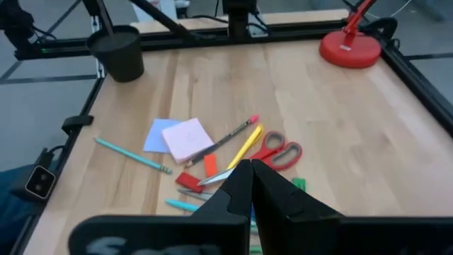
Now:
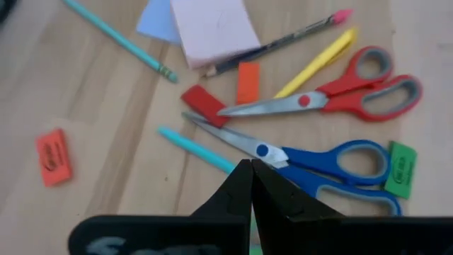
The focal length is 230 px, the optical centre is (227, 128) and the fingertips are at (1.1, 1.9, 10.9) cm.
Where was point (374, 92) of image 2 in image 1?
[277, 154]
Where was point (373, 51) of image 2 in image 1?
[273, 133]
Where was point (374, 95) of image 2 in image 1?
[278, 156]
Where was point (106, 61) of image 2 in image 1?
[129, 171]
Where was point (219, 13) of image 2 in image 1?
[188, 132]
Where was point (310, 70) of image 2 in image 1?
[243, 149]
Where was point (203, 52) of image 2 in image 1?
[184, 154]
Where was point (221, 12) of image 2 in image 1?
[189, 131]
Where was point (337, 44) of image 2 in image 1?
[255, 133]
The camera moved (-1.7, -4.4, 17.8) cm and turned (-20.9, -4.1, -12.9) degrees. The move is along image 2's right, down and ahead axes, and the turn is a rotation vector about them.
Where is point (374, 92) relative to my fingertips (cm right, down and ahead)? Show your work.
In image 1: (277, 154)
Lens distortion: small
With the camera's turn undone = (277, 154) rotated by (20.9, 4.1, 12.9) degrees = (298, 82)
Disparity in x = 298 - 374 = -76 px
Pixels from centre = 298 - 227 = 71 px
Depth = (focal length * move right - pixels from centre * move ahead) / disparity = (230 * (-1.7) - 71 * 17.8) / (-76) = (-391 - 1263.8) / (-76) = -1654.8 / (-76) = 21.8 cm
Right of the camera ≈ 14.1 cm
Down from the camera ≈ -3.5 cm
Offset = (right, down, depth) - fingertips = (14.1, -3.5, 21.8) - (1.1, 1.9, 10.9) = (13.0, -5.4, 10.9) cm
Is that point where the fingertips would close? no
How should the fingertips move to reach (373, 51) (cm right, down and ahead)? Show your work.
In image 1: (273, 133)
Lens distortion: small
With the camera's turn undone = (273, 133) rotated by (20.9, 4.1, 12.9) degrees = (301, 59)
Disparity in x = 301 - 373 = -72 px
Pixels from centre = 301 - 227 = 74 px
Depth = (focal length * move right - pixels from centre * move ahead) / disparity = (230 * (-1.7) - 74 * 17.8) / (-72) = (-391 - 1317.2) / (-72) = -1708.2 / (-72) = 23.7 cm
Right of the camera ≈ 15.1 cm
Down from the camera ≈ -8.1 cm
Offset = (right, down, depth) - fingertips = (15.1, -8.1, 23.7) - (1.1, 1.9, 10.9) = (14.0, -10.0, 12.8) cm
Is that point where the fingertips would close? no
